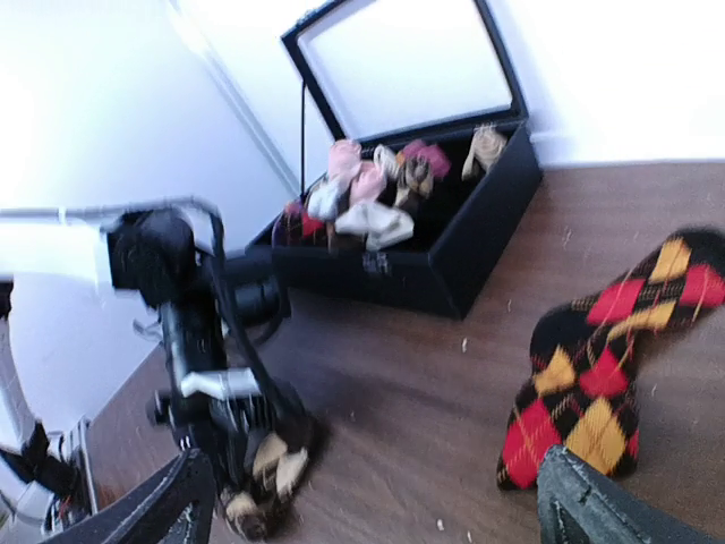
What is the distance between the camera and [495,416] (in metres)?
0.248

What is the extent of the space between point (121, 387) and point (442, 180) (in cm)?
67.2

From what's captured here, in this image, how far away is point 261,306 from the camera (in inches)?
12.64

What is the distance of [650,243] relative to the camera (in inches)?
10.94

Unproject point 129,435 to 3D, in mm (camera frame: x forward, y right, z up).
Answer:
(467, -361, -251)

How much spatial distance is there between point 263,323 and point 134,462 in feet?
1.049

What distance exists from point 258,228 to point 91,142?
1.416 ft

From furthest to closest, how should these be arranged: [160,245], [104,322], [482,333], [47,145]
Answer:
1. [104,322]
2. [47,145]
3. [482,333]
4. [160,245]

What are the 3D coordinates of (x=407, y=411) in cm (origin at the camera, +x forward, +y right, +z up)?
(29.1, 3.1, -11.3)

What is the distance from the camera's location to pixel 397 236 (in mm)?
384

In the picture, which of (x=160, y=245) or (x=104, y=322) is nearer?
(x=160, y=245)

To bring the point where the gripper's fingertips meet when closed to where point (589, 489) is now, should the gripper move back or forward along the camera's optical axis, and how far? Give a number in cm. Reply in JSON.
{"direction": "back", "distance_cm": 2.7}

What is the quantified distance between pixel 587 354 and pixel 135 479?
0.523 m

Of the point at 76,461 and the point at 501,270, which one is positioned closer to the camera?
the point at 501,270

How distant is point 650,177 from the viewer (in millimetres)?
334

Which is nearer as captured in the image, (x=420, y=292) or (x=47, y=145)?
(x=420, y=292)

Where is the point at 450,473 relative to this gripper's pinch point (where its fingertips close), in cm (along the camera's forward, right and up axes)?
(14.0, 5.4, -8.4)

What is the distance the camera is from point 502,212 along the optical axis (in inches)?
14.64

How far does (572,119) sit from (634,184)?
0.117 metres

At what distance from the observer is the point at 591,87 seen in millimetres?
358

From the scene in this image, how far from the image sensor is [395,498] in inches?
9.31

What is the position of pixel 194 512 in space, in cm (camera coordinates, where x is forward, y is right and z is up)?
(8.1, -4.6, -6.4)

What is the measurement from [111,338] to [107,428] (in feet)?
0.673

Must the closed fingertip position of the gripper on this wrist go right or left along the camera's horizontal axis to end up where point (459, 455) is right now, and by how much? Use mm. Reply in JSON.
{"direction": "right", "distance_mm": 62}

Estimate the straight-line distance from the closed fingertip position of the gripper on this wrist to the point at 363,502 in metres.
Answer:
0.191

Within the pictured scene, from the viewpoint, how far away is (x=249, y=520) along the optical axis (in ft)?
0.796

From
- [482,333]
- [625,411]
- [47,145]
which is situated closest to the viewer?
[625,411]
